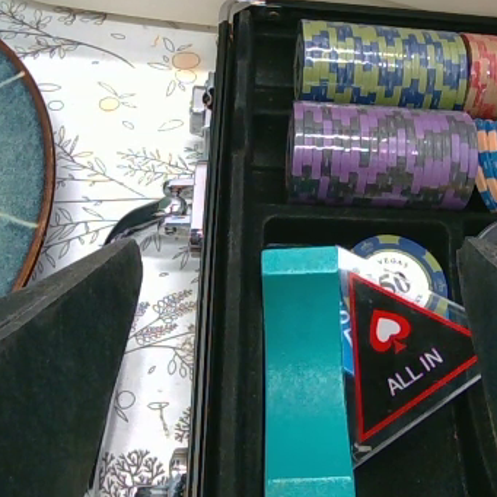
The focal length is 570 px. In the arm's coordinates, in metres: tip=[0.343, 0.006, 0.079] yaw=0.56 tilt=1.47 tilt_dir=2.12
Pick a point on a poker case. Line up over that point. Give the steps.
Poker case: at (440, 472)
Where the gripper would land: (284, 306)
Error right in the picture ≈ 0.053 m
Error up in the picture ≈ -0.043 m
Picture right, in the arm's axes = (cos(yaw), sin(yaw)) = (cos(0.56), sin(0.56)) = (0.847, 0.531)
Picture up, in the arm's axes = (-sin(yaw), cos(yaw)) = (-0.531, 0.847)
Move = error right · picture right + error up · picture up = 0.053 · (0.847, 0.531) + (-0.043) · (-0.531, 0.847) = (0.068, -0.008) m
Goal = tip + move = (0.343, 0.006) + (0.068, -0.008) = (0.411, -0.002) m
Length of the move = √(0.068² + (-0.008)²) = 0.068 m
Lined up before the move (within 0.02 m)? 0.068 ≥ 0.02, so no
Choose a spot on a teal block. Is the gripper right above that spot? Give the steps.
Teal block: at (308, 456)
Where the gripper would land: (284, 306)
Error right in the picture ≈ 0.008 m
Error up in the picture ≈ -0.043 m
Picture right, in the arm's axes = (cos(yaw), sin(yaw)) = (cos(0.56), sin(0.56)) = (0.847, 0.531)
Picture up, in the arm's axes = (-sin(yaw), cos(yaw)) = (-0.531, 0.847)
Move = error right · picture right + error up · picture up = 0.008 · (0.847, 0.531) + (-0.043) · (-0.531, 0.847) = (0.030, -0.032) m
Goal = tip + move = (0.343, 0.006) + (0.030, -0.032) = (0.373, -0.026) m
Length of the move = √(0.030² + (-0.032)²) = 0.044 m
Lined up (within 0.02 m)? 0.044 ≥ 0.02, so no
